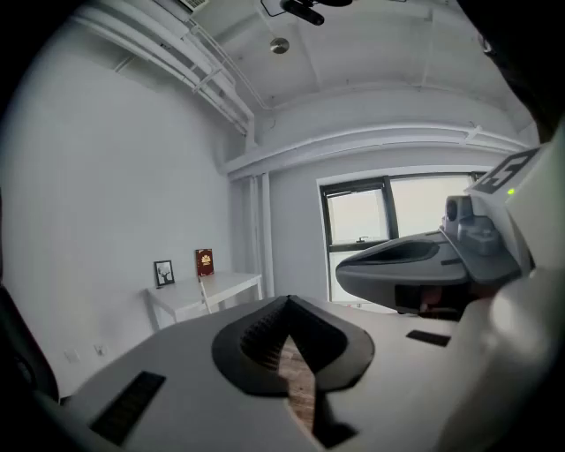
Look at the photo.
Measure the table at pixel 213,290 to the point at 323,128, straight line. Give it in metres. Round it. Leave out the unit. Answer: 1.7
Measure the point at 168,254 to the point at 231,256, straight line. Give it in metres. Round it. Leave out the unit. Answer: 0.8
Measure the point at 238,165 to the point at 323,219, straight line. Give it in metres. Round it. Leave out the unit. Answer: 1.2
Measure the point at 269,106 to the point at 264,214, straight line. Give it in metres. Round it. Leave out the unit. Answer: 1.7
Need the closer of the point at 323,219 and the table at pixel 213,290 to the camera. Answer: table at pixel 213,290
